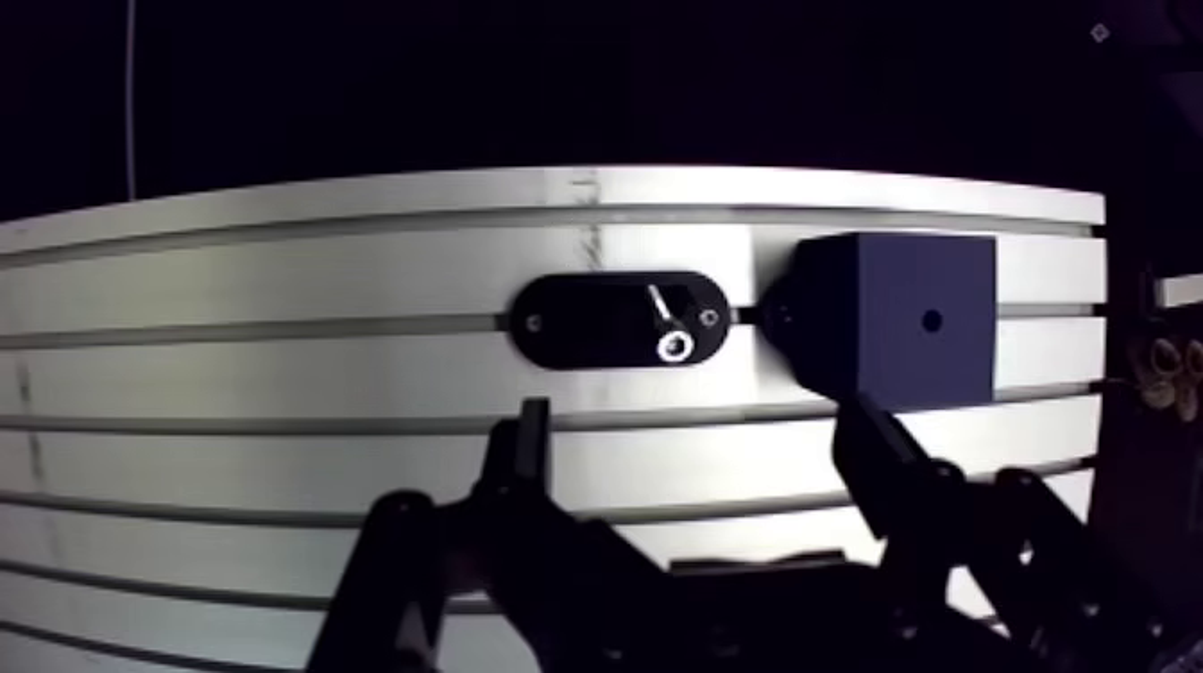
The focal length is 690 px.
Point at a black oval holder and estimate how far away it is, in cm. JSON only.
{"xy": [618, 319], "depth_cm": 31.9}
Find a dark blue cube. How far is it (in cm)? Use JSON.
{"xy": [901, 317], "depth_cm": 26.6}
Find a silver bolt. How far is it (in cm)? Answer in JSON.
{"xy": [675, 335], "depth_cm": 31.9}
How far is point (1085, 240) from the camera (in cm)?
33.9
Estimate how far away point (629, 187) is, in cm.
32.5
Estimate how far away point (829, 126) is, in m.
0.335
